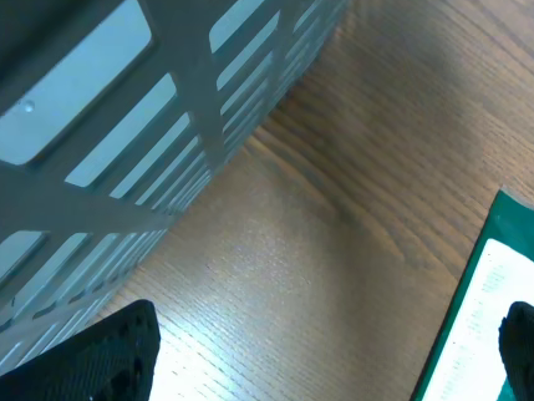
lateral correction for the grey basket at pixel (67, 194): Left.
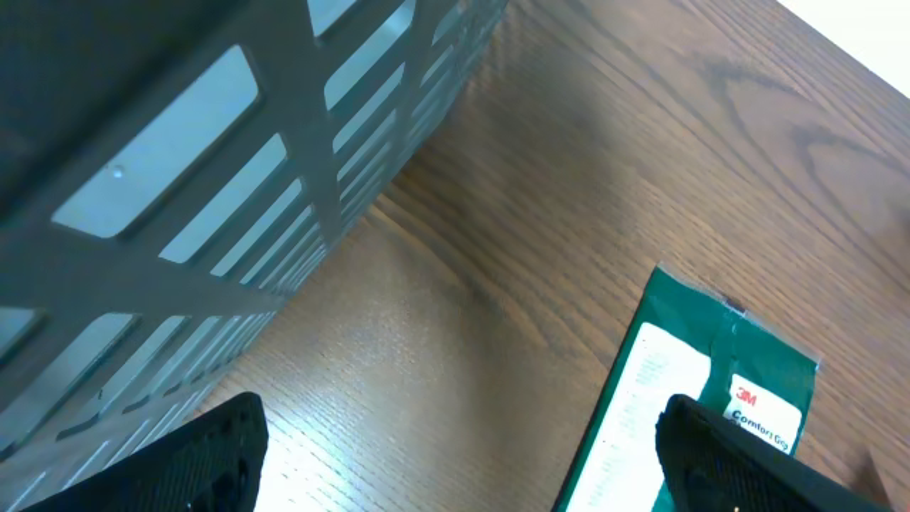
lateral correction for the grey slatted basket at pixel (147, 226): Left.
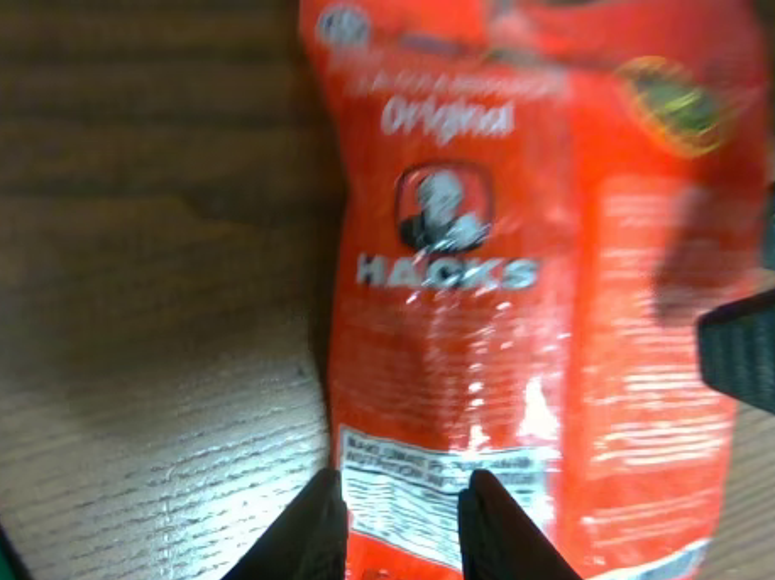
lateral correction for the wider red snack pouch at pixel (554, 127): Right.
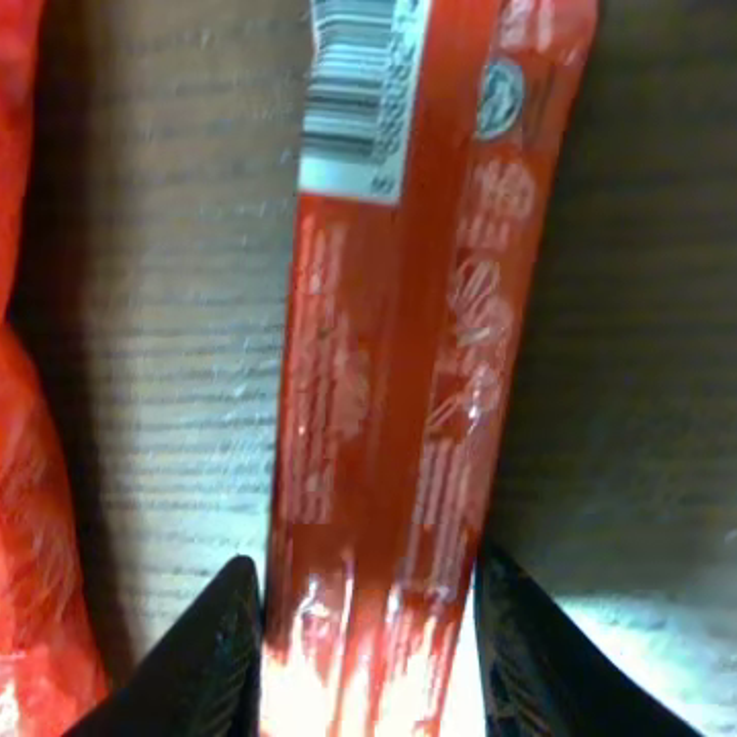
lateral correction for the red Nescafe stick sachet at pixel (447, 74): Right.
